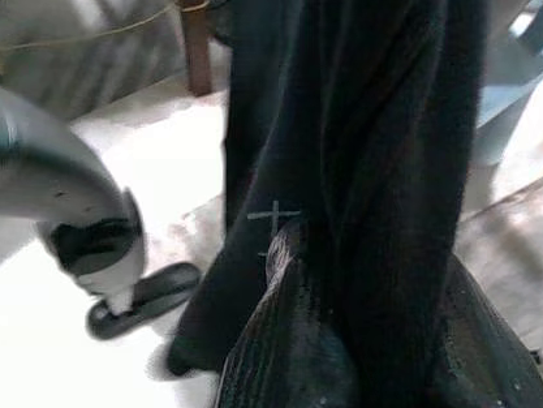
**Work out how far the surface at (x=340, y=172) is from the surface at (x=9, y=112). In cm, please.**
~36.0 cm

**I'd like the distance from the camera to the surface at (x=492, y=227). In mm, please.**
~983 mm

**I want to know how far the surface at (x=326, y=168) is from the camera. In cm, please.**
~6.7 cm

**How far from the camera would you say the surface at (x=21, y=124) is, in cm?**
~37.5 cm

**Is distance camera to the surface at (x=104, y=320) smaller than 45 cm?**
no

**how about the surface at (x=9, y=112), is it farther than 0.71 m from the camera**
no

